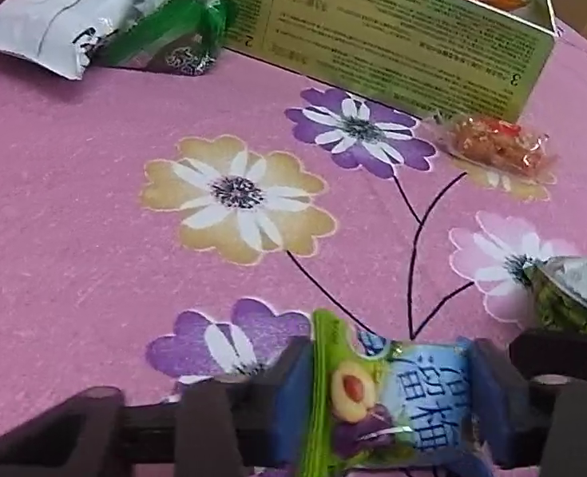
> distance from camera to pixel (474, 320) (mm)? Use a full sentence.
Along the camera's viewing axis, pixel (474, 320) is 200 mm out.
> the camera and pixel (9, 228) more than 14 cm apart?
Yes
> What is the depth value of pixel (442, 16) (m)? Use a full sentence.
Seen from the camera, pixel (442, 16) lies at a depth of 0.260 m.
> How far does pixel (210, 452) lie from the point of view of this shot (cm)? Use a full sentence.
The camera sees pixel (210, 452) at a depth of 7.9 cm.
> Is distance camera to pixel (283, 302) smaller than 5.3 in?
No
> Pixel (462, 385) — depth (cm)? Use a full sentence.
Along the camera's viewing axis, pixel (462, 385) is 13.7 cm out.
